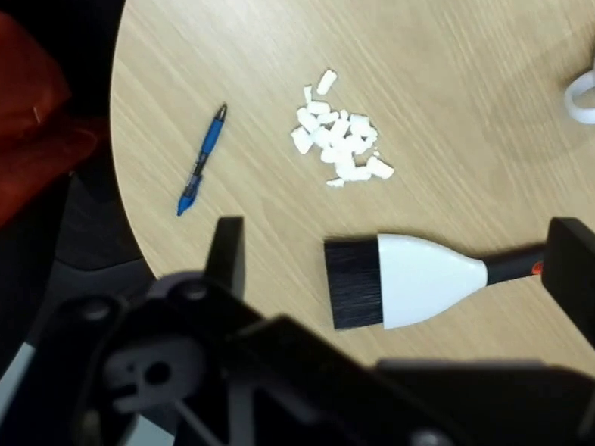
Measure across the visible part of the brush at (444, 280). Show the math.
Real span ≈ 21.9 cm
Endpoints: (327, 282), (513, 279)
Span in pixels = √((513 − 327)² + (282 − 279)²) = 186 px
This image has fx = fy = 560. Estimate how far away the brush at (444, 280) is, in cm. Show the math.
Depth = focal length × real span / span in pixels = 560 × 21.9 / 186 = 65.9 cm
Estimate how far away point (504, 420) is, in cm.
8.3
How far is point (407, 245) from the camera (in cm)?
63.9
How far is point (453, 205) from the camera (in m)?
0.638
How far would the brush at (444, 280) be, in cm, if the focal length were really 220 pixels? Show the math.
Depth = focal length × real span / span in pixels = 220 × 21.9 / 186 = 25.9 cm
